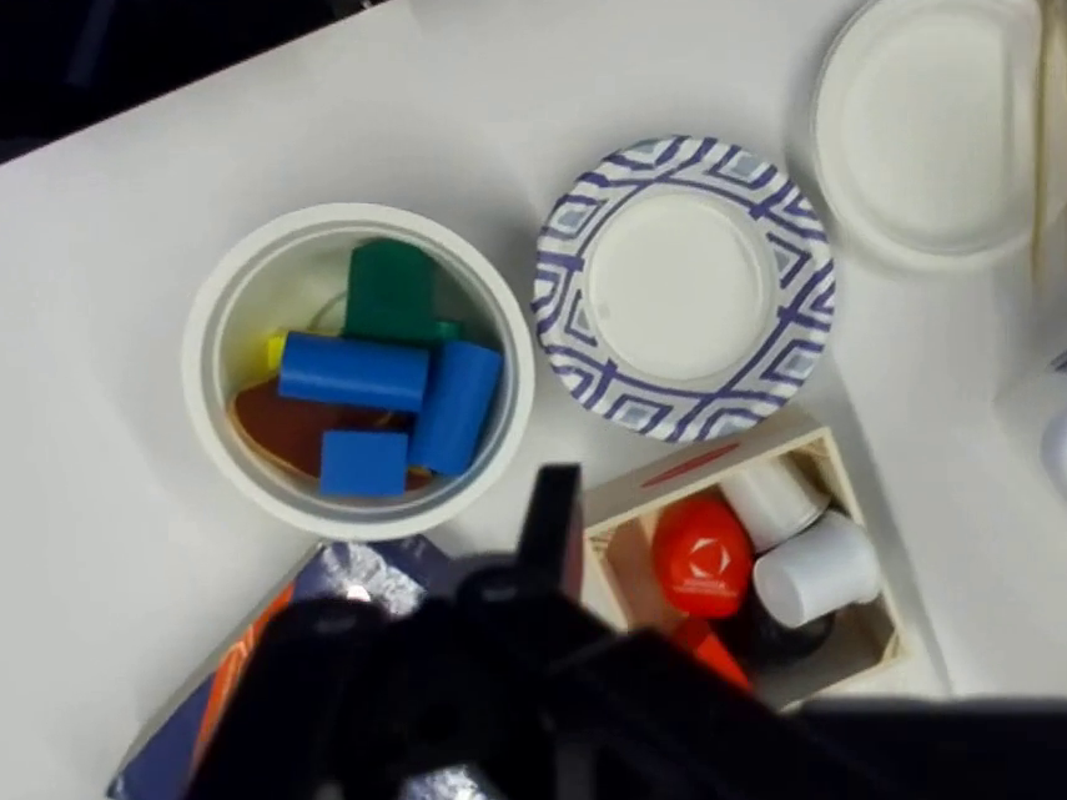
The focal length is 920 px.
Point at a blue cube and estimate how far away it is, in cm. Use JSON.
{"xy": [363, 462], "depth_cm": 42.0}
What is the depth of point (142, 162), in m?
0.441
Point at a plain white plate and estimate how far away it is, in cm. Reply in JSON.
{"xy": [929, 119], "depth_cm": 48.6}
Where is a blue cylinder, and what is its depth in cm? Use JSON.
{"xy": [355, 372], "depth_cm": 40.9}
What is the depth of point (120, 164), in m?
0.440
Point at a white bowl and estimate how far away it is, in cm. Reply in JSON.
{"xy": [201, 355], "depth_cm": 40.4}
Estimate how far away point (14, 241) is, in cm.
44.0
